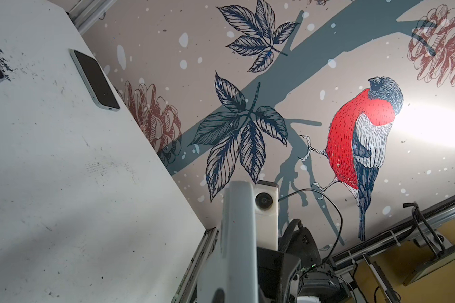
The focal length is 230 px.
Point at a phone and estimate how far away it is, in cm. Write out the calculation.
Location: (88, 66)
Opposite edges: (81, 52), (109, 109)
Apparent size = sqrt((109 - 81)^2 + (109 - 52)^2) = 64 px
True size ≈ 15.5 cm
Distance = focal length * true size / apparent size = 230 * 15.5 / 64 = 55.7 cm
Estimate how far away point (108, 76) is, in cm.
71.2
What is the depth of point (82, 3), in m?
0.645
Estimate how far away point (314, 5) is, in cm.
58.5
